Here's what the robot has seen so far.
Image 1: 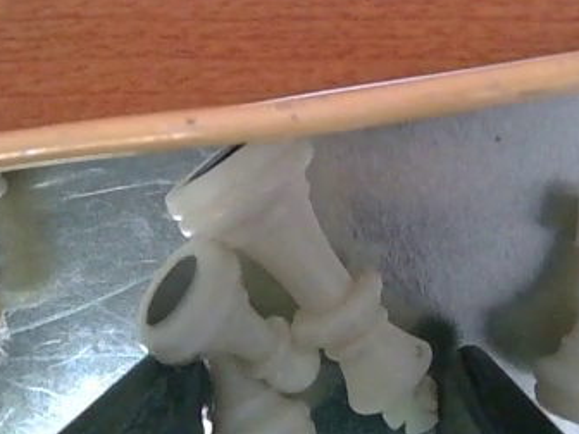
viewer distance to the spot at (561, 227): 93 millimeters.
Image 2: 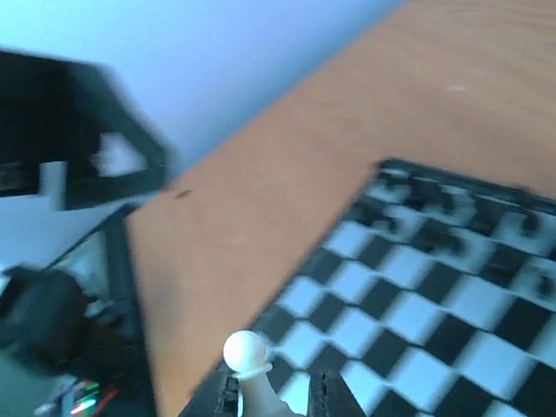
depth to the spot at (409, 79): 535 millimeters.
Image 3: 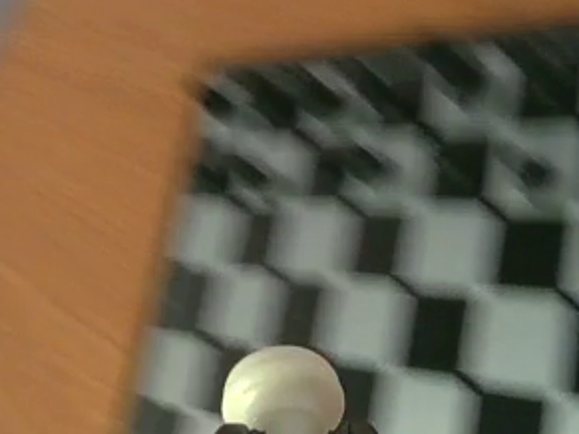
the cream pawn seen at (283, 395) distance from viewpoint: 102 millimeters.
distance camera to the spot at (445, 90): 307 millimeters.
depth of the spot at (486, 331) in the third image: 271 millimeters.
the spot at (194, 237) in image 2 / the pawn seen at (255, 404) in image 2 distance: 491 millimeters.
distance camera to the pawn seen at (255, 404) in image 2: 86 millimeters.
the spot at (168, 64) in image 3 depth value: 438 millimeters.
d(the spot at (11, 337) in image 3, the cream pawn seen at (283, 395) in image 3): 390 millimeters.
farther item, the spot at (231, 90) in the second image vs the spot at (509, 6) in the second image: The spot at (231, 90) in the second image.
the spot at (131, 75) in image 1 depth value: 100 millimeters.
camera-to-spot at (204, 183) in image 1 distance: 84 millimeters.
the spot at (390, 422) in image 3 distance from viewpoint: 282 millimeters.
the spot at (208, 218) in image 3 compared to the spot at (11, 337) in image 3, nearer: The spot at (208, 218) in image 3.
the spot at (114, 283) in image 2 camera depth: 591 millimeters.
